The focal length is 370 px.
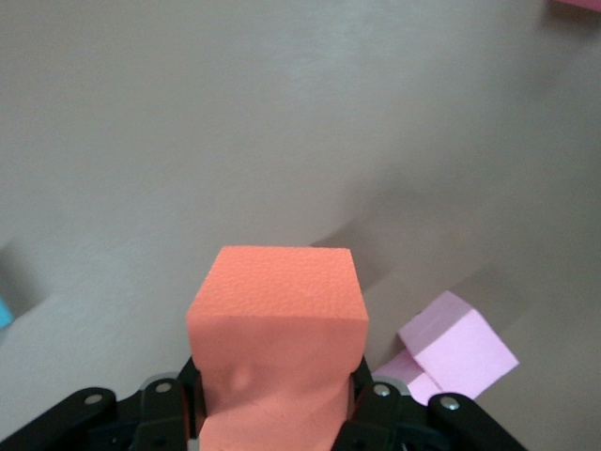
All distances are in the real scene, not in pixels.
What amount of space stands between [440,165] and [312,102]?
0.13m

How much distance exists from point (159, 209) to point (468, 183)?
0.913 feet

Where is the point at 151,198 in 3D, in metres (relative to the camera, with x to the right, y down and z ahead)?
(-0.134, -0.027, 0.321)

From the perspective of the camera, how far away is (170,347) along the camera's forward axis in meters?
0.34

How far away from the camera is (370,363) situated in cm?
34.9

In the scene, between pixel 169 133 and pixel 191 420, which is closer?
pixel 191 420

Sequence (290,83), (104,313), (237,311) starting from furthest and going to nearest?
(104,313) → (290,83) → (237,311)

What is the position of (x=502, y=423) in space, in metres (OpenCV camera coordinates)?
(0.200, 0.194, 0.362)

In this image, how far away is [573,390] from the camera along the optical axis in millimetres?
359

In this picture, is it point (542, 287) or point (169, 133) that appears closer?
point (169, 133)

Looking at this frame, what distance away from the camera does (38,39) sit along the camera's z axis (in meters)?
0.30

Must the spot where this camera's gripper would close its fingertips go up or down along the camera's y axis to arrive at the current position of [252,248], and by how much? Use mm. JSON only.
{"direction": "up", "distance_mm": 54}

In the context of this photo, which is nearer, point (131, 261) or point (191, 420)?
point (191, 420)

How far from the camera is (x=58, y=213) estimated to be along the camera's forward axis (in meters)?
0.32

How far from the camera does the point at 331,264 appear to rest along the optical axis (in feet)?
0.50

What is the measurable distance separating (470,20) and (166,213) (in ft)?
1.03

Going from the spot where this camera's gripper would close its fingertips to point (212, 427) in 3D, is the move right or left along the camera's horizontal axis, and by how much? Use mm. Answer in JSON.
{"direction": "left", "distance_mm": 23}

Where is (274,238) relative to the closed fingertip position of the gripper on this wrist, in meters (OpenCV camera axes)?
(-0.016, -0.054, 0.165)

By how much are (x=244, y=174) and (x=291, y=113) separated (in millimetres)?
67

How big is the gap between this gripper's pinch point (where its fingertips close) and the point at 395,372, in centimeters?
19.4

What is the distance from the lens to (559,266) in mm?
342

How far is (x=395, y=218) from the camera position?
0.33 m

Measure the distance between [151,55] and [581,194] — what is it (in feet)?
1.32

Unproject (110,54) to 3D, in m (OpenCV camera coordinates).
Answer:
(-0.162, -0.146, 0.302)

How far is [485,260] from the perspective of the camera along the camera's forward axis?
339 millimetres

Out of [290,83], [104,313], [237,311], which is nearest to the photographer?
[237,311]

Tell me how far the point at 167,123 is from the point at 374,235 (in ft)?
0.68
